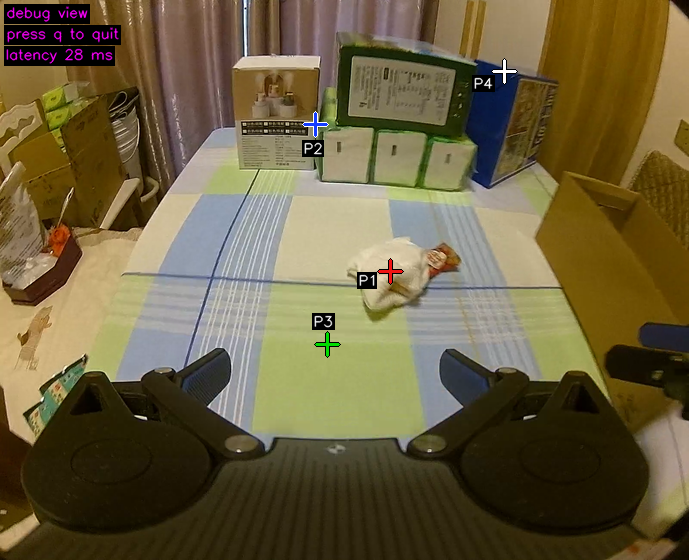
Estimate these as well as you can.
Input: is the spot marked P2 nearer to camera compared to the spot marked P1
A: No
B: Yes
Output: A
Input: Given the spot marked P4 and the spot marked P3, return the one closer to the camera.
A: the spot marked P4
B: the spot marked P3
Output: B
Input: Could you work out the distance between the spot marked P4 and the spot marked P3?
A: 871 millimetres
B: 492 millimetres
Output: B
